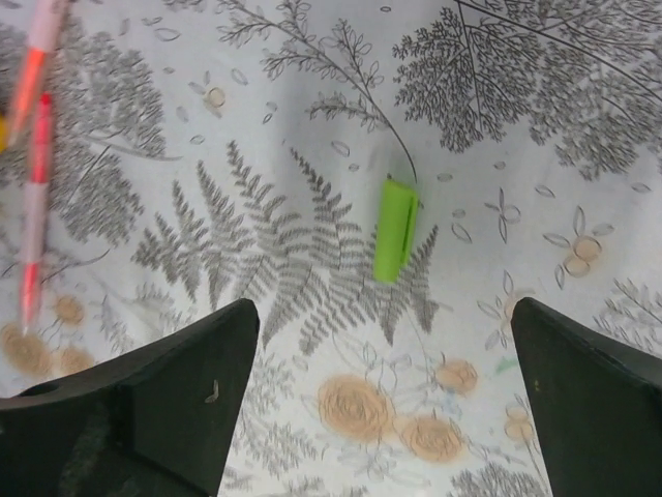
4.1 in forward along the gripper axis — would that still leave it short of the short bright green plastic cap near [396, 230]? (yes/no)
No

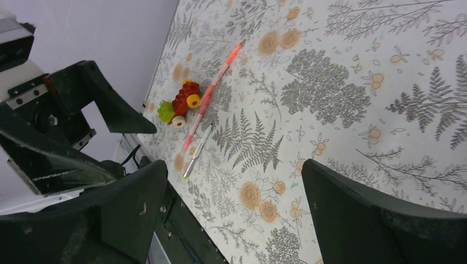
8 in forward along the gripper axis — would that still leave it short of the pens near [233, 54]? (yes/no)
Yes

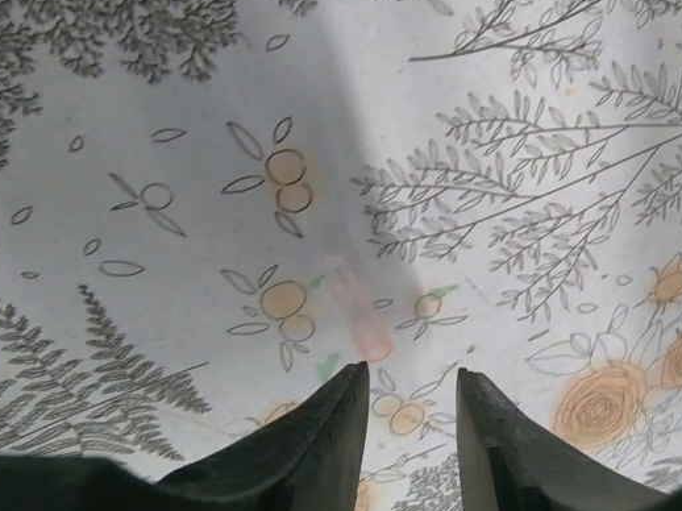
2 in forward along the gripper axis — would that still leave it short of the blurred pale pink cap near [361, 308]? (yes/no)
No

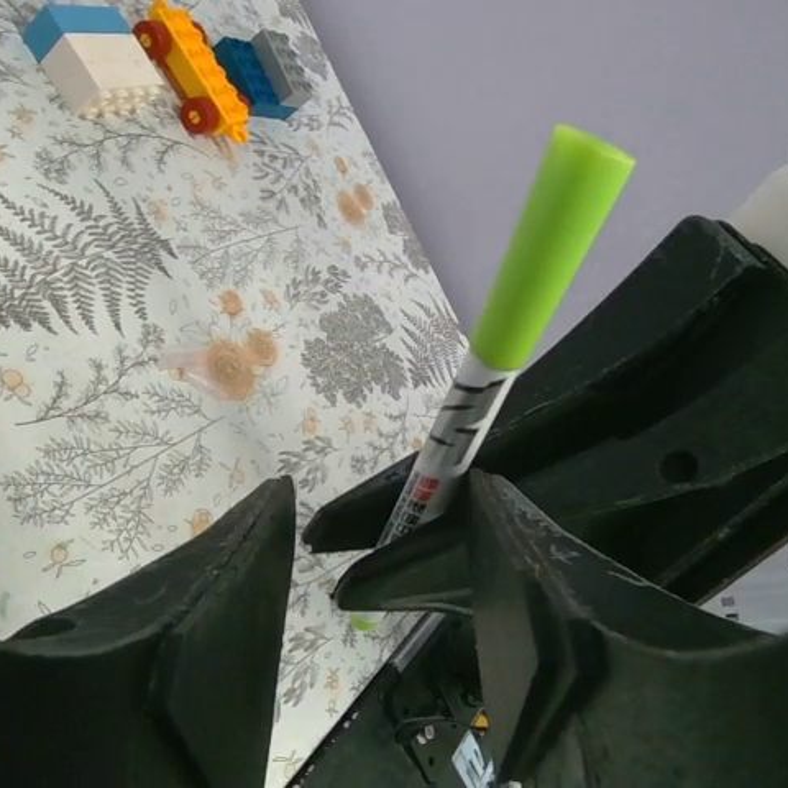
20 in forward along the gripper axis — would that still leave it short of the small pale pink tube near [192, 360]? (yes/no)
No

